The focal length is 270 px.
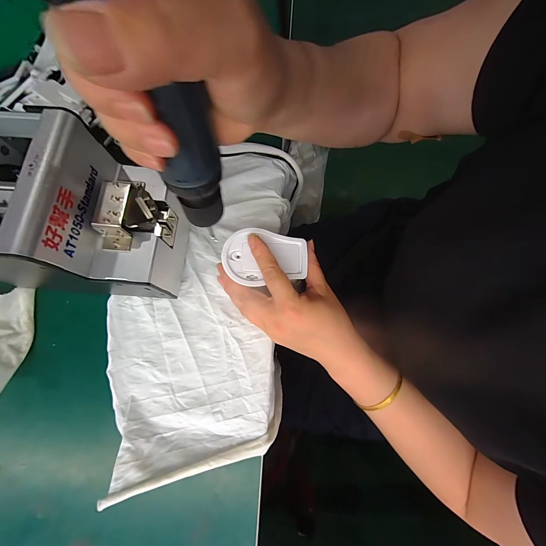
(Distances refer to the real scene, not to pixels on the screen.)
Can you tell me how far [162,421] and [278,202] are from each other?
0.291 m

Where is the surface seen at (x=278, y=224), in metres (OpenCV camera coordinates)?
(0.007, -0.063, 0.346)

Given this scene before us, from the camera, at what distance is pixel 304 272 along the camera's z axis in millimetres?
282

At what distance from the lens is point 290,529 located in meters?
0.740

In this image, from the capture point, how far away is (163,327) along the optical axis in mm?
311

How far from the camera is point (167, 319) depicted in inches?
12.31

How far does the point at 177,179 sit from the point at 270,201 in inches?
7.94

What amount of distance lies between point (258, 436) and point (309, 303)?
0.154 meters

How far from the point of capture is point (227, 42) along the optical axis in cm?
9.4

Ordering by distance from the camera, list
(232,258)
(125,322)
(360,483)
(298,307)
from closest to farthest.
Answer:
(298,307) < (232,258) < (125,322) < (360,483)

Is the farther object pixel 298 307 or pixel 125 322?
pixel 125 322

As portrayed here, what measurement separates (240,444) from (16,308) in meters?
0.304

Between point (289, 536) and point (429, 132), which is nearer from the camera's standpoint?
point (429, 132)

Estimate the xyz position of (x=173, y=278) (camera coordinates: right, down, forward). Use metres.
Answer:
(-0.121, 0.007, 0.323)

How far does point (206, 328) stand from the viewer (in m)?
0.310

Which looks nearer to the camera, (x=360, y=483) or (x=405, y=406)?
(x=405, y=406)

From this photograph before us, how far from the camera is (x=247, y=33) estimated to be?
96 mm

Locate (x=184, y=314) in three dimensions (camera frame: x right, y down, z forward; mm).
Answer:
(-105, 49, 315)

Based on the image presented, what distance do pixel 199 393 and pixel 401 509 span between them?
94.1 centimetres

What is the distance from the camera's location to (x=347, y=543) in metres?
0.746

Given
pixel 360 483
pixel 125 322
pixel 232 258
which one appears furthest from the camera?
pixel 360 483

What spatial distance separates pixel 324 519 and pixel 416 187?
1.182 metres

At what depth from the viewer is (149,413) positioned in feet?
0.943
